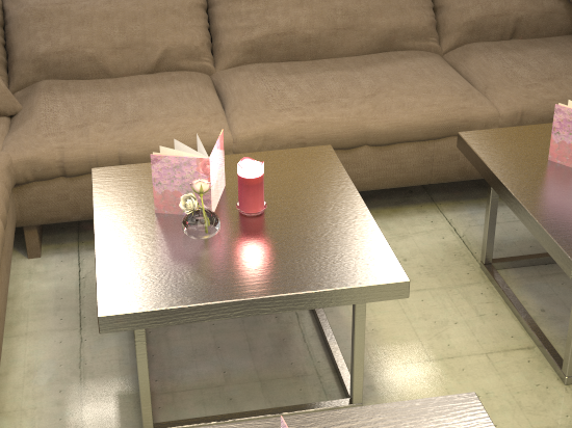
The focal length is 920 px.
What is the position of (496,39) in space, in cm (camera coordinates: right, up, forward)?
(73, 61, 323)

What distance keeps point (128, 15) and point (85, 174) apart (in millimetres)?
625

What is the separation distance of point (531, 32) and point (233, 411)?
1779 mm

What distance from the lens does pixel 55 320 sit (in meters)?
2.53

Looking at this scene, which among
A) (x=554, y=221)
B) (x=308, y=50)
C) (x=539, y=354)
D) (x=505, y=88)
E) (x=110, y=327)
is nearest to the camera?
(x=110, y=327)

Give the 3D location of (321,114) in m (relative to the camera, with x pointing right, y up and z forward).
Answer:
(0.11, 0.30, 2.75)

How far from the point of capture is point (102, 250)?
6.81ft

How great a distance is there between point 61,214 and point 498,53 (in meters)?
1.55

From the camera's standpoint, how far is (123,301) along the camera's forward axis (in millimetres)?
1912

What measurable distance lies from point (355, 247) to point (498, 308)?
0.68 m

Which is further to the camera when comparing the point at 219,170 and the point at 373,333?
the point at 373,333

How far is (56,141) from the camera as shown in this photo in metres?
2.62

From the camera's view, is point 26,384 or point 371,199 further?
point 371,199

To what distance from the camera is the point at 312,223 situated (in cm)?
218

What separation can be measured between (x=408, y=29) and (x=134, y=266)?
5.04ft

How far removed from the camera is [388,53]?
3.16 meters

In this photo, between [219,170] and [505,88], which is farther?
[505,88]

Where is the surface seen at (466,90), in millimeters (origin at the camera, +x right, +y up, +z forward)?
(561, 387, 2903)

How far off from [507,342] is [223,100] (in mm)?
1129

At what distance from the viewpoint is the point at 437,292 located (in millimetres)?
2657

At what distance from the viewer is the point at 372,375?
2353 millimetres

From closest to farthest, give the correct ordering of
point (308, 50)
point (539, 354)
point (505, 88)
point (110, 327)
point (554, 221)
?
point (110, 327) < point (554, 221) < point (539, 354) < point (505, 88) < point (308, 50)

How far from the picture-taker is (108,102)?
285 cm
